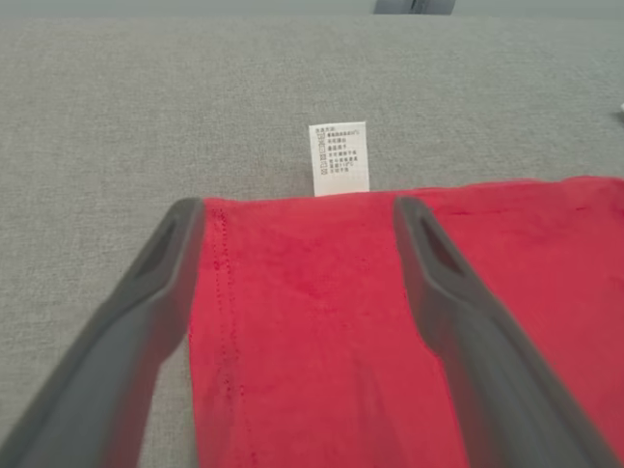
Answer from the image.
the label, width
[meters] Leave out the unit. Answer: 0.026
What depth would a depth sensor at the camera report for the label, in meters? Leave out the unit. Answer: 0.214
